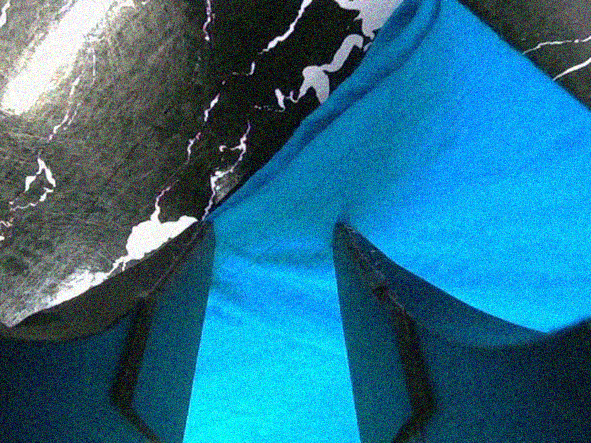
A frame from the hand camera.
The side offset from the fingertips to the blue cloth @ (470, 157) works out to 0.059 m to the right.
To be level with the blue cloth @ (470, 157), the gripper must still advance 0.013 m.
